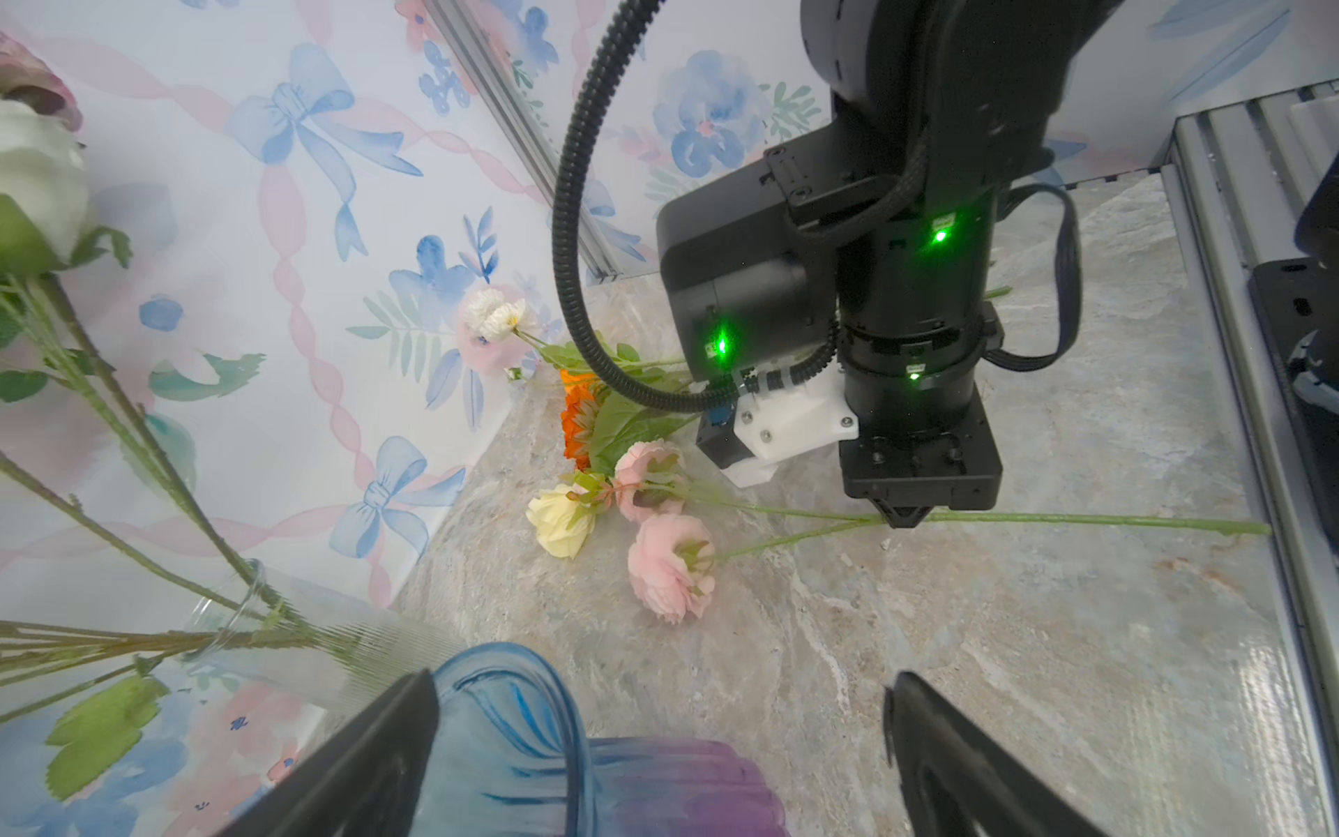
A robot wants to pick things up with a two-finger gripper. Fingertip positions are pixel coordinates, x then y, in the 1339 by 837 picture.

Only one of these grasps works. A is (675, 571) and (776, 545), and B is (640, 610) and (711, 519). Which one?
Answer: B

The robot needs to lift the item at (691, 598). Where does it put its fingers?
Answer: [[624, 564], [720, 563]]

